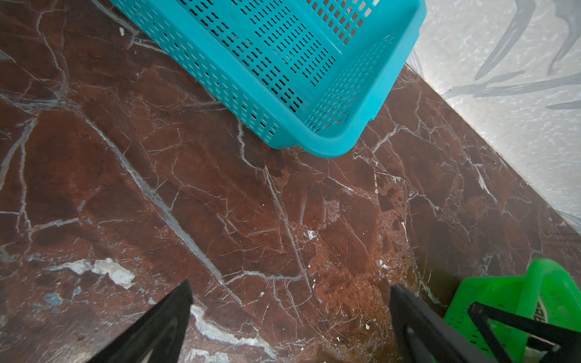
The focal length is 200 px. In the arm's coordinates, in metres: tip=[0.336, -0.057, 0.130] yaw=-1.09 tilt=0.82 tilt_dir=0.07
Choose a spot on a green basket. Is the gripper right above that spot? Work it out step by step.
Green basket: at (505, 294)
Spot straight below the gripper: (240, 268)
Gap right in the image ≈ 0.320 m
Gap up in the image ≈ -0.039 m
Image right, in the arm's axes = (cos(yaw), sin(yaw)) = (cos(-1.09), sin(-1.09)) = (0.462, -0.887)
Image up, in the arm's axes = (-sin(yaw), cos(yaw)) = (0.887, 0.462)
Move = gap right × image right + gap up × image up = 0.320 × (0.462, -0.887) + (-0.039) × (0.887, 0.462) = (0.113, -0.302) m
Target = tip + move = (0.336, -0.057) + (0.113, -0.302) = (0.449, -0.359) m
Distance to move = √(0.113² + (-0.302)²) = 0.322 m
Lined up (within 0.02 m)? 0.322 ≥ 0.02, so no
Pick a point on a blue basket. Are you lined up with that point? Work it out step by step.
Blue basket: at (299, 63)
Spot straight below the gripper: (240, 268)
Gap right in the image ≈ 0.065 m
Gap up in the image ≈ 0.242 m
Image right, in the arm's axes = (cos(yaw), sin(yaw)) = (cos(-1.09), sin(-1.09)) = (0.462, -0.887)
Image up, in the arm's axes = (-sin(yaw), cos(yaw)) = (0.887, 0.462)
Move = gap right × image right + gap up × image up = 0.065 × (0.462, -0.887) + 0.242 × (0.887, 0.462) = (0.245, 0.054) m
Target = tip + move = (0.336, -0.057) + (0.245, 0.054) = (0.581, -0.003) m
Distance to move = √(0.245² + 0.054²) = 0.251 m
Lined up (within 0.02 m)? 0.251 ≥ 0.02, so no
